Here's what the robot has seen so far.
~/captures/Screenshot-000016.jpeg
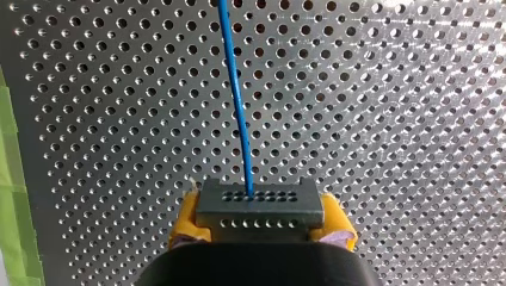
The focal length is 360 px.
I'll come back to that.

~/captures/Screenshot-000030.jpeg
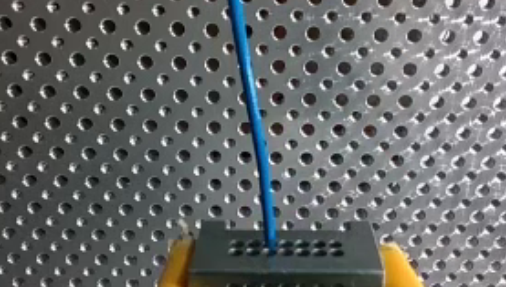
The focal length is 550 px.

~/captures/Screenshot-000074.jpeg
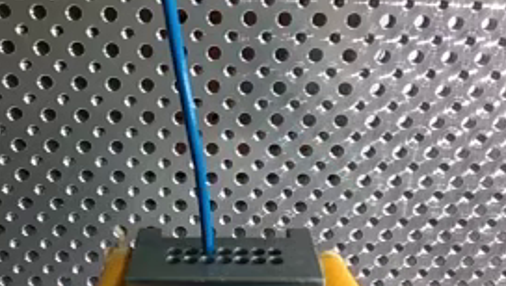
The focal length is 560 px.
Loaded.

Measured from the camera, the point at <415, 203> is 37.9 cm away.
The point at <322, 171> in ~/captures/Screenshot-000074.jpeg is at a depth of 36.6 cm.
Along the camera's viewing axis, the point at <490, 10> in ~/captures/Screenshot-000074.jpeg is 34.2 cm out.
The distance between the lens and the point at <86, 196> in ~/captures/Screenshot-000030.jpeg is 37.1 cm.
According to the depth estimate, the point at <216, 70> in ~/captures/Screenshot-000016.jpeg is 33.5 cm from the camera.
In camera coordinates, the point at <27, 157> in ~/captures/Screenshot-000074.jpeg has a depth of 34.5 cm.
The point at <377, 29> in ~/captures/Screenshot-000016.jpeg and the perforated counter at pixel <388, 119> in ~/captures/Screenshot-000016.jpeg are 8.8 cm apart.
